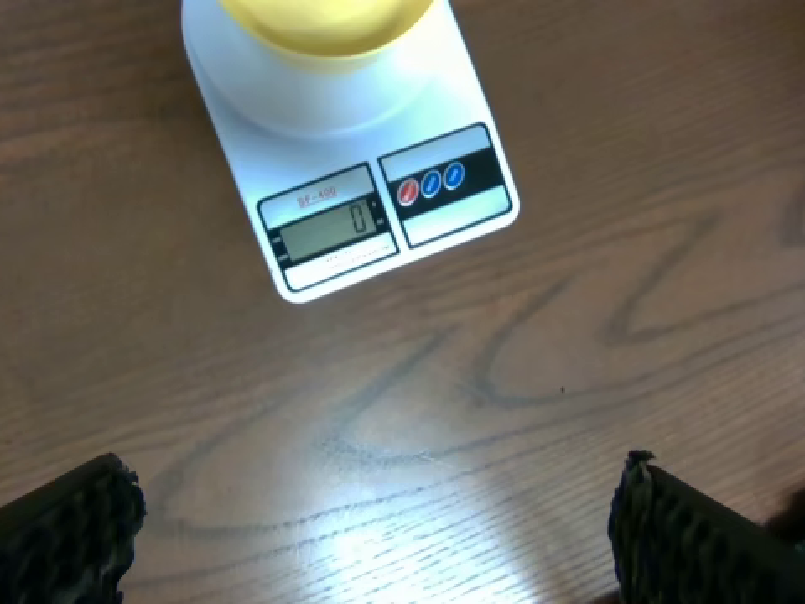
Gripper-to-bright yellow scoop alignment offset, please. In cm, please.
left 3.2; up 7.6
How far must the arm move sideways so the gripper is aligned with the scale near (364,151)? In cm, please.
left 0.9
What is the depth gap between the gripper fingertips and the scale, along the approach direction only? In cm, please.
24.4
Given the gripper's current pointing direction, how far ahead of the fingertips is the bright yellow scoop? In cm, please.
24.3
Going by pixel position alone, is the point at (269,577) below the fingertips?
yes
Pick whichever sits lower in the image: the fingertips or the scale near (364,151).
the fingertips
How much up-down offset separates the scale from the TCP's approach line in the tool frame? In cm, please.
up 1.3
